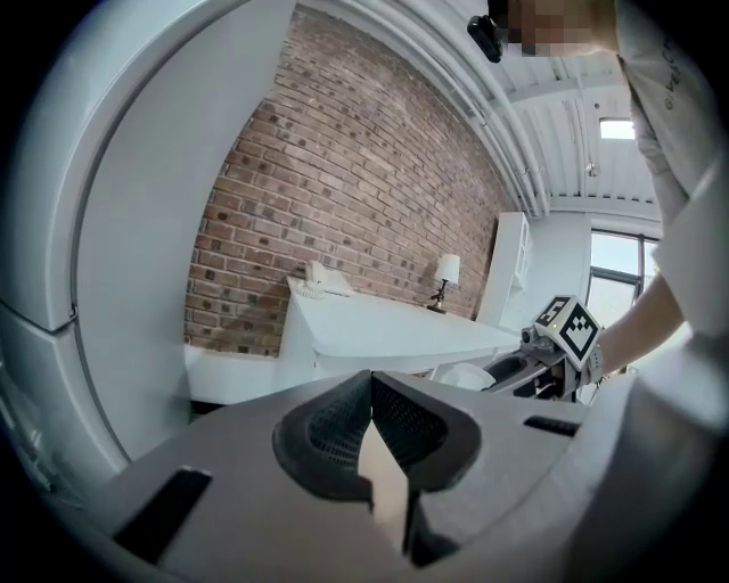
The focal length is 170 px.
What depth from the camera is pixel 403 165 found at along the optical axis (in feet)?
2.795

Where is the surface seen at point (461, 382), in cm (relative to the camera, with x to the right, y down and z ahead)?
(11.7, 11.5, 18.0)

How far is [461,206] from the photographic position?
1185 mm

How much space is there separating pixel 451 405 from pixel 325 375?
0.791ft

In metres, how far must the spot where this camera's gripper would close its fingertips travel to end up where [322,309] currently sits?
0.251

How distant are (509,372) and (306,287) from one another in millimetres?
484

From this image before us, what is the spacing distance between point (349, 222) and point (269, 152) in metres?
0.463

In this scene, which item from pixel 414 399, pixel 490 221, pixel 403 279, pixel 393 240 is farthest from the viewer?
pixel 490 221

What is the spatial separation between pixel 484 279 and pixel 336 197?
166.2 centimetres

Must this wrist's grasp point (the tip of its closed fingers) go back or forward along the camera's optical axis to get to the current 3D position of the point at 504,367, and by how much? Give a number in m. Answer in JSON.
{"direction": "forward", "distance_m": 0.100}

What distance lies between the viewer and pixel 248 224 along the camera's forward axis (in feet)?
1.857

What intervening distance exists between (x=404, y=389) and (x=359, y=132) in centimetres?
103.3

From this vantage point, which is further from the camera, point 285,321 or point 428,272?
point 428,272

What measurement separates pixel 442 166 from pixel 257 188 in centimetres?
115.8

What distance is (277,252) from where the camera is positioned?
0.644 meters

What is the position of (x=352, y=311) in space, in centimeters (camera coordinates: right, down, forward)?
(-3.3, 5.5, 40.7)

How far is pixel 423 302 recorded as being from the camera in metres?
1.146

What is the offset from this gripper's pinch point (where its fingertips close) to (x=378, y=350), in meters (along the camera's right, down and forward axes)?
(0.008, 0.028, 0.108)

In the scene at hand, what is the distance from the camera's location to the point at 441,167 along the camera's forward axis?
1.000m

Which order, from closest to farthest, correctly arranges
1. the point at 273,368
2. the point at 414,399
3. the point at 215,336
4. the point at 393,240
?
the point at 414,399 → the point at 215,336 → the point at 273,368 → the point at 393,240

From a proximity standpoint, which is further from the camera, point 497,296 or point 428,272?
point 497,296

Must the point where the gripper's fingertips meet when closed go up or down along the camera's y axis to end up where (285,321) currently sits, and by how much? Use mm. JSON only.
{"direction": "down", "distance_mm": 93}

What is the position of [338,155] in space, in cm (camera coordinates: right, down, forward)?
(-12.6, -61.5, 67.1)

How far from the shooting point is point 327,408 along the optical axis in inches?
2.40

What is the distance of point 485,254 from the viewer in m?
1.514

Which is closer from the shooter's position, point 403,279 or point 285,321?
point 285,321

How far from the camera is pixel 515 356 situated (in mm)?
197
